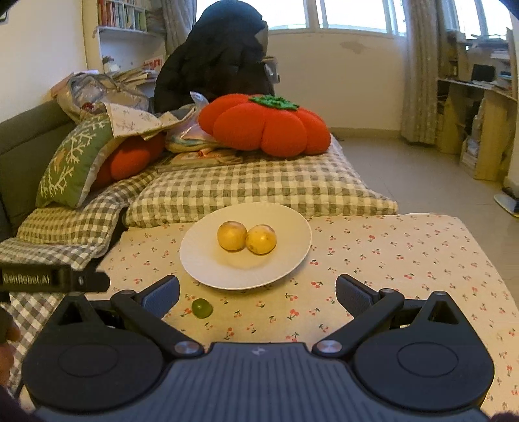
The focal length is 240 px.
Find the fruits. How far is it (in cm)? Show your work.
Position in the image: (232, 235)
Edges: (229, 252), (234, 221)
Size in the image = sqrt((234 - 229)^2 + (252 - 221)^2) = 31 px
True size ≈ 5.3 cm
Depth = focal length * true size / size in the image = 240 * 5.3 / 31 = 41.0 cm
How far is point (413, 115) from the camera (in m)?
1.733
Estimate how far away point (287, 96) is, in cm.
213.9
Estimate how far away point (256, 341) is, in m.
0.277
